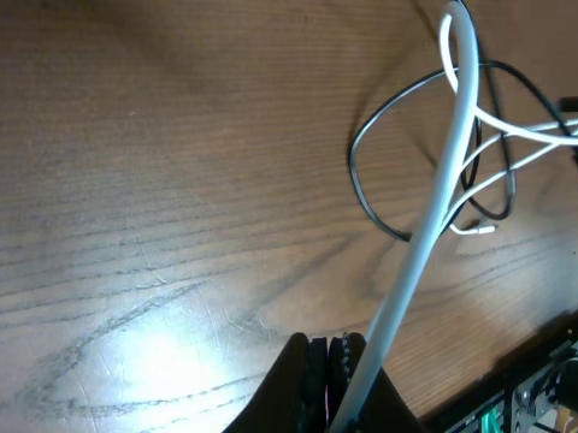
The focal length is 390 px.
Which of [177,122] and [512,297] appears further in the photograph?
[512,297]

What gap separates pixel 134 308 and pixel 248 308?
6.7cm

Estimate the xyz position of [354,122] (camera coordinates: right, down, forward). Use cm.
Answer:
(4.6, -6.5, 26.7)

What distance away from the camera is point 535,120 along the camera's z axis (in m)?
0.37

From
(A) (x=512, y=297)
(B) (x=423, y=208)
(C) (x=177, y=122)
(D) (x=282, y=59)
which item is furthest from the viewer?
(A) (x=512, y=297)

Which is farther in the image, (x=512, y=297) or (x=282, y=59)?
(x=512, y=297)

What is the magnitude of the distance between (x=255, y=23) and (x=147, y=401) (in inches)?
8.94

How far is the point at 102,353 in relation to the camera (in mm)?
219

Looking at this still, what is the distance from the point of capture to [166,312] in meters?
0.23

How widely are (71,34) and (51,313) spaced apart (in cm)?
13.4

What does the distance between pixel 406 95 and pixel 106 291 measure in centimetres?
23.5

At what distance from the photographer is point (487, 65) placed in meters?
0.32

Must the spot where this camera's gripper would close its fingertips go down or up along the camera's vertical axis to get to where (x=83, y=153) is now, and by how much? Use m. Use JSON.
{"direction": "up", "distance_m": 0.065}

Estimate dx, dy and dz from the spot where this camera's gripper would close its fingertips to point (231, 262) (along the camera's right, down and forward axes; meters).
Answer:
(-0.043, -0.006, 0.149)

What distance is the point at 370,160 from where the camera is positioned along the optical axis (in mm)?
279

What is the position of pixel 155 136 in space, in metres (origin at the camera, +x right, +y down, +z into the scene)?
(-0.069, -0.042, 0.212)

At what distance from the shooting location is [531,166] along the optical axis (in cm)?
37.6

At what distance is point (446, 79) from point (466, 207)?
4.47 inches

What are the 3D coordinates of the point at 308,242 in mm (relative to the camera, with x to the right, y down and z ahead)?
(14, 18, 268)

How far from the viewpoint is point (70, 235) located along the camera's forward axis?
20.3cm

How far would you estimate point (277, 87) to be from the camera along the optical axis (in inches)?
9.36

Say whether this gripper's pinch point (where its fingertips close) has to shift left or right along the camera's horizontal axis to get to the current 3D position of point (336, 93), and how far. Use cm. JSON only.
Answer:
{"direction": "right", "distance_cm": 2.3}

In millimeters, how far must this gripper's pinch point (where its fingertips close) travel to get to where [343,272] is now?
194

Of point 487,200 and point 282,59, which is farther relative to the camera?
point 487,200

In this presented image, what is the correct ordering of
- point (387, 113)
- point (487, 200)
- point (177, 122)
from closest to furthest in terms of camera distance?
1. point (177, 122)
2. point (387, 113)
3. point (487, 200)

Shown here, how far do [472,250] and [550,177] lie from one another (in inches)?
5.54

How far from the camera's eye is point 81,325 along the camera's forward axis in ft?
0.70
